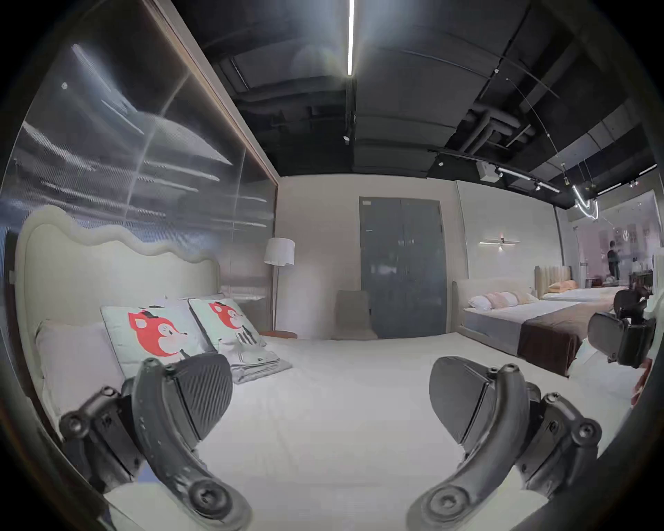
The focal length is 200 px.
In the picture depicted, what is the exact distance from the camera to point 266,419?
0.450 meters

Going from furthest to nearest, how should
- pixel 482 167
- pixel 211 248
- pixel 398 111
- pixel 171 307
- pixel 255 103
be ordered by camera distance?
pixel 482 167
pixel 255 103
pixel 398 111
pixel 211 248
pixel 171 307

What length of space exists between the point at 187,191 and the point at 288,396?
145.8cm

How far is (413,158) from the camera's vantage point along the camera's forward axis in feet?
8.411

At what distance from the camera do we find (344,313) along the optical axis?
2136 mm

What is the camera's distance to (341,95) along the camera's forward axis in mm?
2106

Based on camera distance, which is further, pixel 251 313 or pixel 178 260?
pixel 251 313

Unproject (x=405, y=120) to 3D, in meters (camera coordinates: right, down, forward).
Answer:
(0.858, -1.718, 1.810)

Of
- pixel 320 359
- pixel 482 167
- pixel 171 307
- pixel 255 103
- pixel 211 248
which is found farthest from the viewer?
pixel 482 167

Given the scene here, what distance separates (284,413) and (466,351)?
1041mm

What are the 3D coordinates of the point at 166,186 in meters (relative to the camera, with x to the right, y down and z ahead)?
(-1.070, -0.509, 0.904)

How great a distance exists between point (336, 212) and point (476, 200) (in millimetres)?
2687

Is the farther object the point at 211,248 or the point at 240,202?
the point at 240,202

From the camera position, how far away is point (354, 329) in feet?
6.614

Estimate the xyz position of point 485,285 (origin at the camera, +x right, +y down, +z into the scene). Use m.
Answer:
(2.540, 0.326, 2.617)

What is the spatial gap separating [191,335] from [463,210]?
395.7 centimetres

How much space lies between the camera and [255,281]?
7.752 feet

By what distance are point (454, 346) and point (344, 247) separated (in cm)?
221.6

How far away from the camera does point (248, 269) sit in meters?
2.201

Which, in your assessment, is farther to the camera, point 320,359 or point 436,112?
point 436,112

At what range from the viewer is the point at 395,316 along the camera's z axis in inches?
113.98

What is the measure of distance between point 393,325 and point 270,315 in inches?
74.28

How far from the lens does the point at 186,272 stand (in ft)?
3.623
